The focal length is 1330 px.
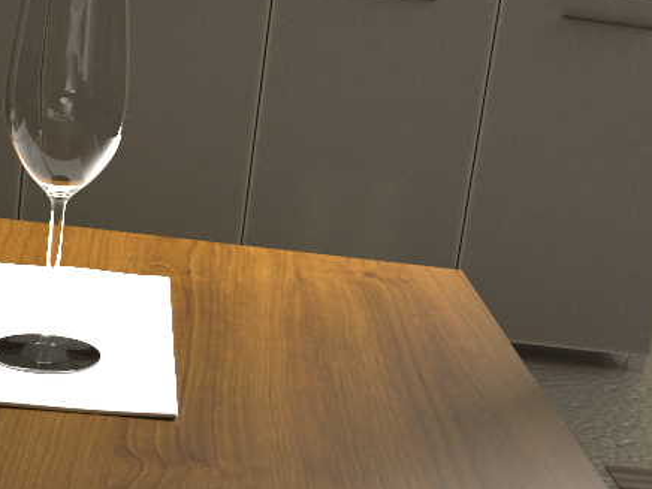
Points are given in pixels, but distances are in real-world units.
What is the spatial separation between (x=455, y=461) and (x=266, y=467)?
12 centimetres

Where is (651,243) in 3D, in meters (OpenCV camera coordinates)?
(0.88, 0.00, 3.58)

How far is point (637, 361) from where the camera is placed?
368 centimetres

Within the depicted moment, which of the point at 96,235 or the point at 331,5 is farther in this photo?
the point at 331,5

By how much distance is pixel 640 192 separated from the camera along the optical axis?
3542 millimetres

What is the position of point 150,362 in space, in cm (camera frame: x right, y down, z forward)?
(-11, 7, 84)

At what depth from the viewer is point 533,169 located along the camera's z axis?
3503 millimetres

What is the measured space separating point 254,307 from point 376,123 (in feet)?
8.10

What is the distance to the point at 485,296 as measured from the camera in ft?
11.7

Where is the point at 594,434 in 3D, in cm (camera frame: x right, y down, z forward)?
(64, 45, 315)

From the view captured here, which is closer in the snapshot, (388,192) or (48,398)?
(48,398)

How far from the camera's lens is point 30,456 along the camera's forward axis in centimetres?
69

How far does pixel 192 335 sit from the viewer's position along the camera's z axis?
36.2 inches

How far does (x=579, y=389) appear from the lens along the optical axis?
346cm

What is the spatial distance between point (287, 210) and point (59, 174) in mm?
2697

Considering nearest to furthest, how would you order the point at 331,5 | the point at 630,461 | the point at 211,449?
the point at 211,449 → the point at 630,461 → the point at 331,5

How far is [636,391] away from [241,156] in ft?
3.98

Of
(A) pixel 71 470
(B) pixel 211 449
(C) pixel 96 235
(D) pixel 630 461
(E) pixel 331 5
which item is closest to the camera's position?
(A) pixel 71 470

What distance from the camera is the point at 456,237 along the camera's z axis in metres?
3.53

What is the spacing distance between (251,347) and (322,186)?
257cm

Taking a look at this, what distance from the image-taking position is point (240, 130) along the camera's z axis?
3418 millimetres

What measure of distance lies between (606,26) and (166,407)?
2.86 m

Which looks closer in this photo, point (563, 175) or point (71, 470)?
point (71, 470)
